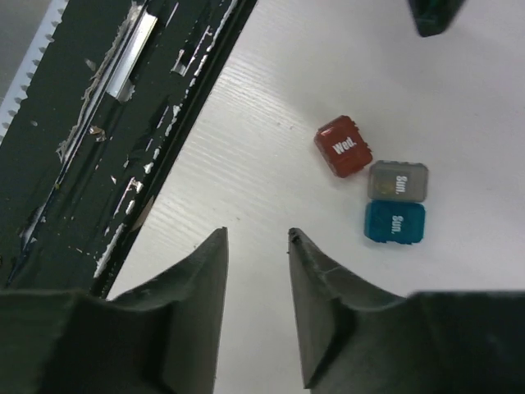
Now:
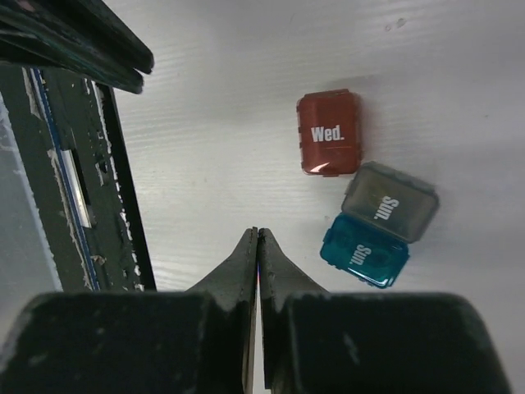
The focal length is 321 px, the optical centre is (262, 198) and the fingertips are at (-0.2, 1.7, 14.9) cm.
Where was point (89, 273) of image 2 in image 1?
[73, 141]
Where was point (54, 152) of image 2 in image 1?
[138, 7]
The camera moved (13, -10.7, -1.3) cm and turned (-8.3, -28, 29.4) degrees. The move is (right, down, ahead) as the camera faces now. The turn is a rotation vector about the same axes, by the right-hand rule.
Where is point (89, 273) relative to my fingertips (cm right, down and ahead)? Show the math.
Same point in image 1: (73, 141)
Lens distortion: small
Corrected for the turn = (73, 141) rotated by (8.3, 28, -29.4) degrees = (227, 157)
Shift in x = 227 − 89 = 138 px
Pixels from centre = 227 − 262 = -35 px
Depth = (focal length × move right − pixels from centre × move ahead) / shift = (321 × 13 − (-35) × (-1.3)) / 138 = (4173 − 45.5) / 138 = 4127.5 / 138 = 29.9 cm
Right of the camera ≈ -16.3 cm
Down from the camera ≈ 7.1 cm
From the fingertips = (right, down, depth) − fingertips = (-16.3, 7.1, 29.9) − (-0.2, 1.7, 14.9) = (-16.1, 5.4, 15.0) cm
Between the fingers? no
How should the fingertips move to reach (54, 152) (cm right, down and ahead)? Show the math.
Same point in image 1: (138, 7)
Lens distortion: small
Corrected for the turn = (138, 7) rotated by (8.3, 28, -29.4) degrees = (207, 16)
Shift in x = 207 − 54 = 153 px
Pixels from centre = 207 − 262 = -55 px
Depth = (focal length × move right − pixels from centre × move ahead) / shift = (321 × 13 − (-55) × (-1.3)) / 153 = (4173 − 71.5) / 153 = 4101.5 / 153 = 26.8 cm
Right of the camera ≈ -17.6 cm
Down from the camera ≈ -3.9 cm
From the fingertips = (right, down, depth) − fingertips = (-17.6, -3.9, 26.8) − (-0.2, 1.7, 14.9) = (-17.4, -5.6, 11.9) cm
Between the fingers? no
